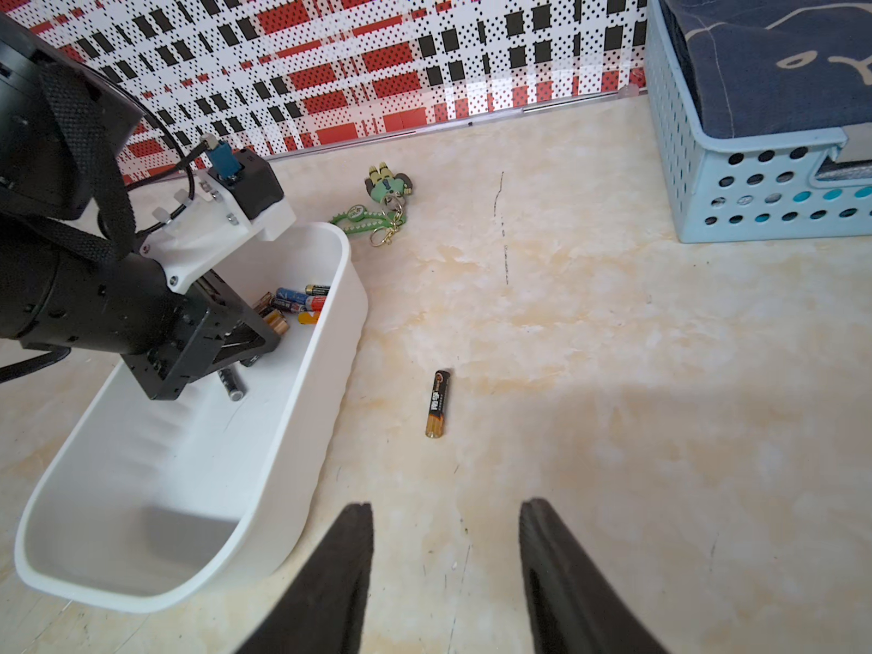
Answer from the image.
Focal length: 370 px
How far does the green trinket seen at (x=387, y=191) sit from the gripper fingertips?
roughly 36 cm
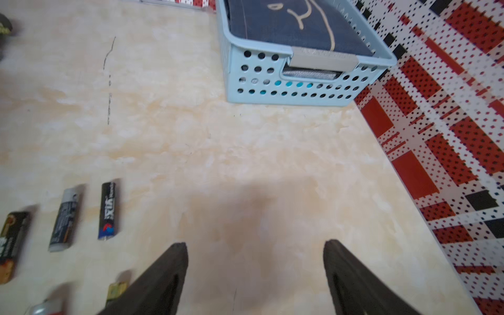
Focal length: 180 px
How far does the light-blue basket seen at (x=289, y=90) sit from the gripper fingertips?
roughly 19 cm
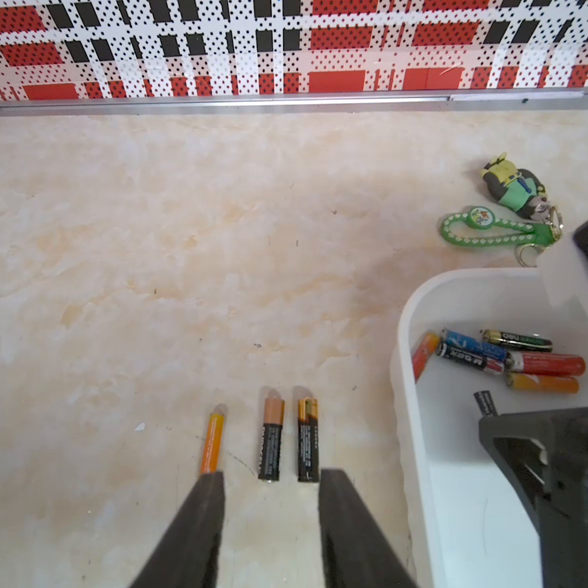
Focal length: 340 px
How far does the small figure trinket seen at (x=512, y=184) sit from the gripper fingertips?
roughly 33 cm
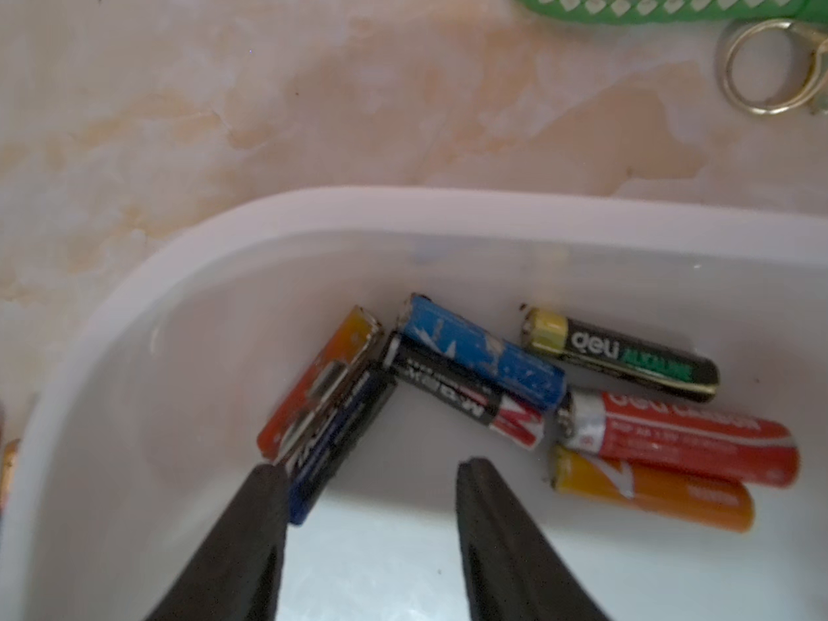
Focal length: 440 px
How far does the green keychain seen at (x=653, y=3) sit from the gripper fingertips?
roughly 14 cm
